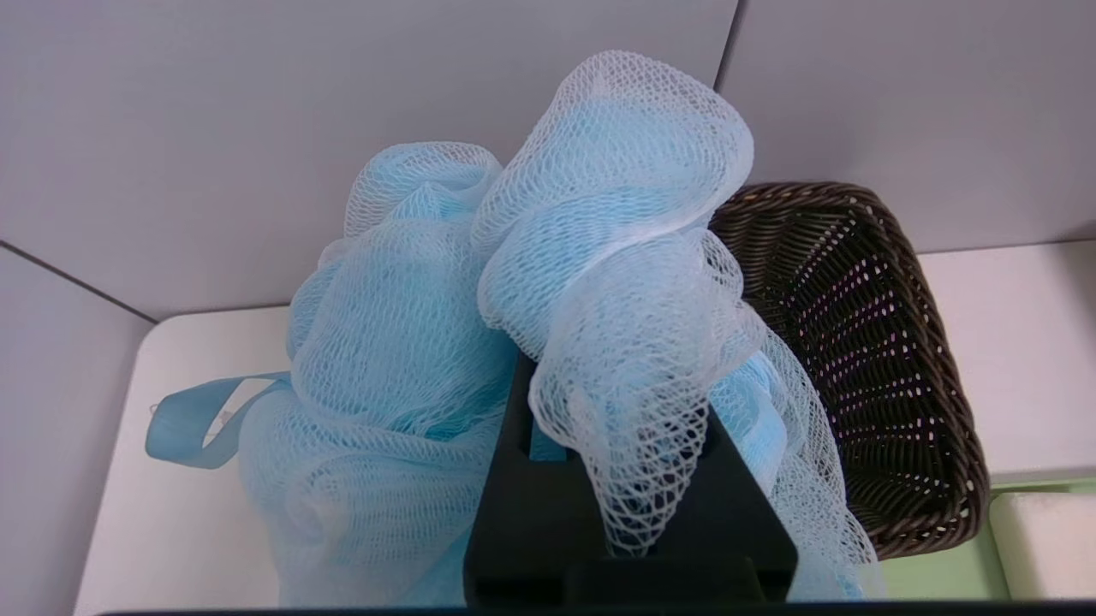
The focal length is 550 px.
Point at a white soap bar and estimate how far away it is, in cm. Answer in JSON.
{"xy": [1040, 520], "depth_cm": 31.1}
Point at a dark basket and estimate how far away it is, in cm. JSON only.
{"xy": [812, 236], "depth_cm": 34.2}
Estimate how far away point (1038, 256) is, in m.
0.415
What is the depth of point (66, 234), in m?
0.324
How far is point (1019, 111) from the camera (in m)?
0.285
